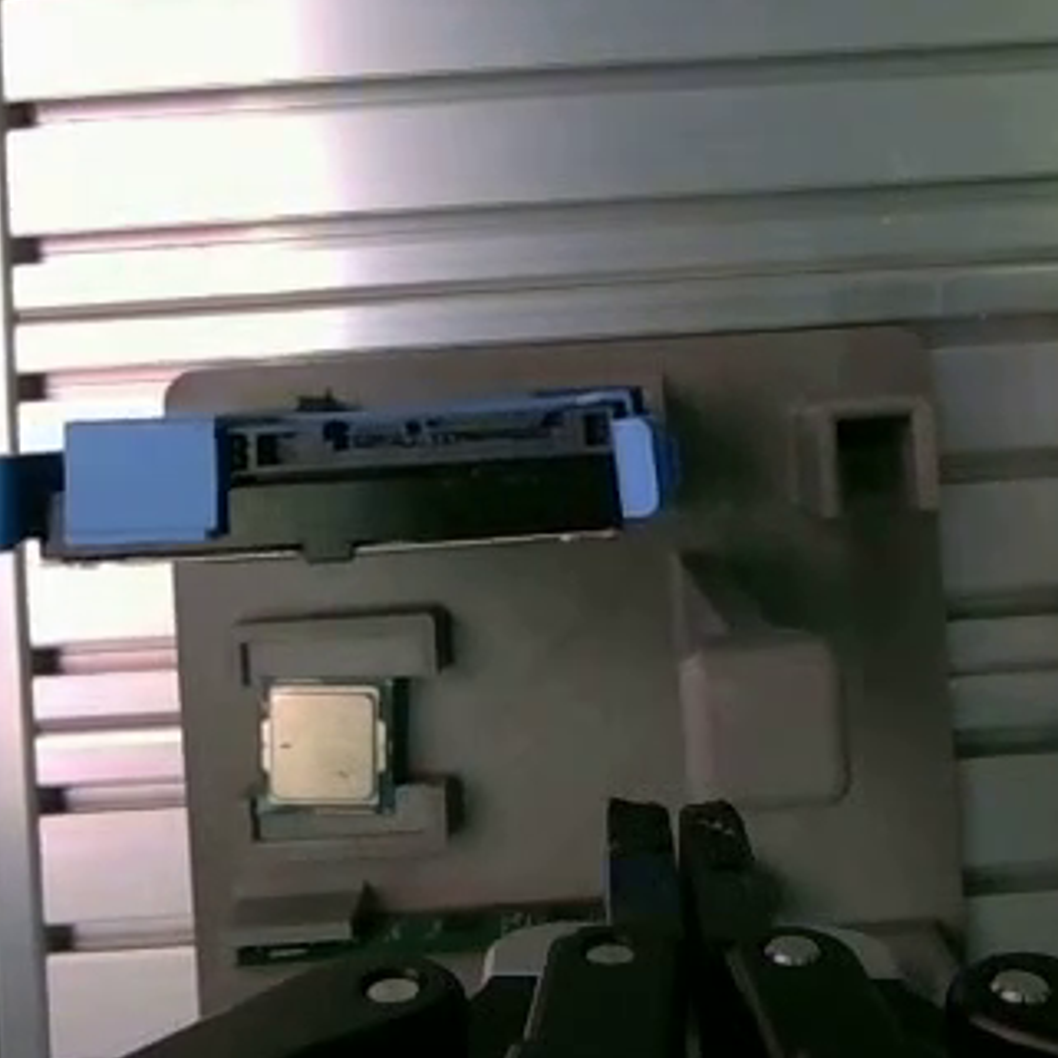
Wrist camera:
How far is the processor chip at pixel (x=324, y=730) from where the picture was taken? Around 0.354 meters
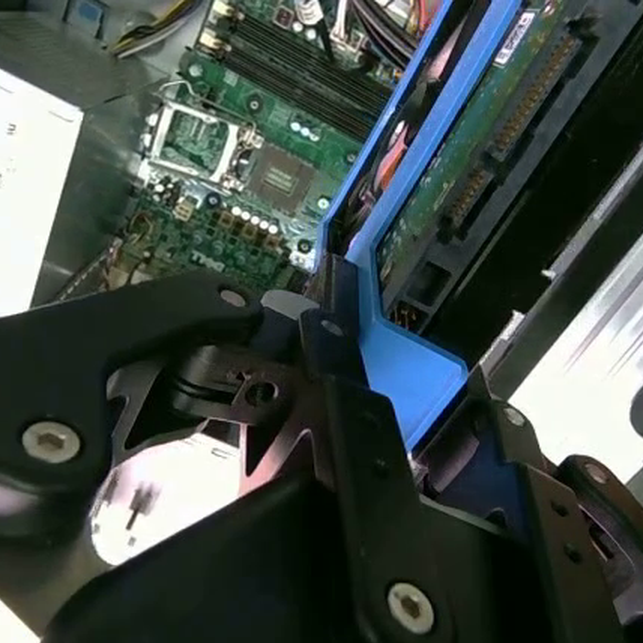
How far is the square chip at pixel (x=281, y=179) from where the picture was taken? Around 0.426 meters
